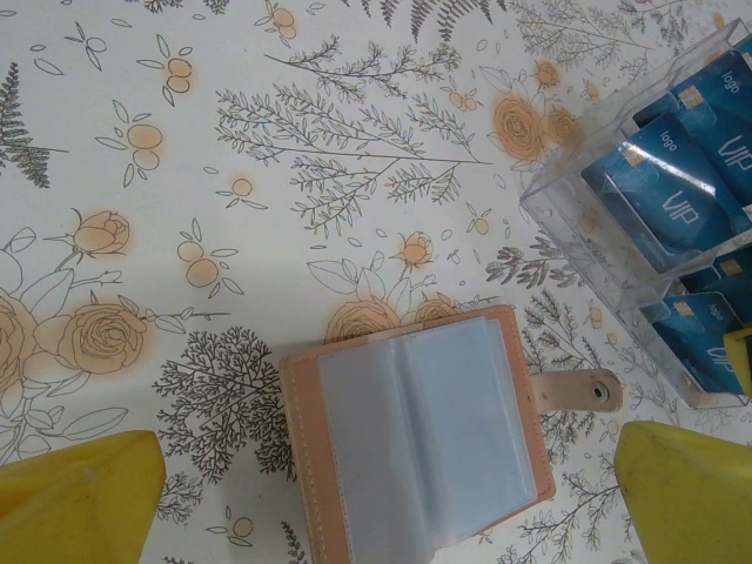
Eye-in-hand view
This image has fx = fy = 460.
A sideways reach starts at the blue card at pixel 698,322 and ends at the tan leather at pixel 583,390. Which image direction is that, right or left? left
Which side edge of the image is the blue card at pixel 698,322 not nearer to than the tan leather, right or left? left
